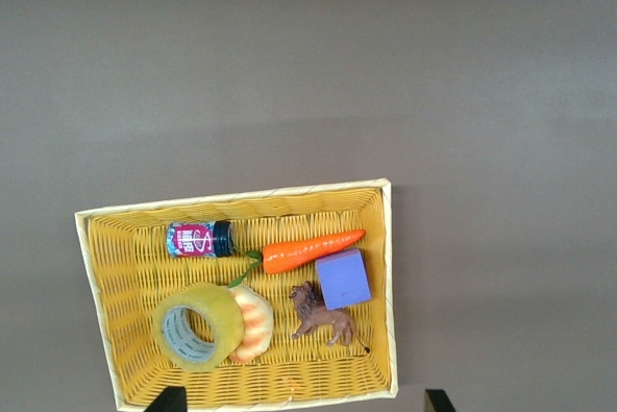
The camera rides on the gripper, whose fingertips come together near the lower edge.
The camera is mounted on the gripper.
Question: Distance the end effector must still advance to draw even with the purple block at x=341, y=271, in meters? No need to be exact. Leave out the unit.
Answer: 0.35

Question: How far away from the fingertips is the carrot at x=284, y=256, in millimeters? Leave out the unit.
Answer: 376

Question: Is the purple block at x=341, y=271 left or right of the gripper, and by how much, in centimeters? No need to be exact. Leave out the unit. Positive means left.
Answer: -2

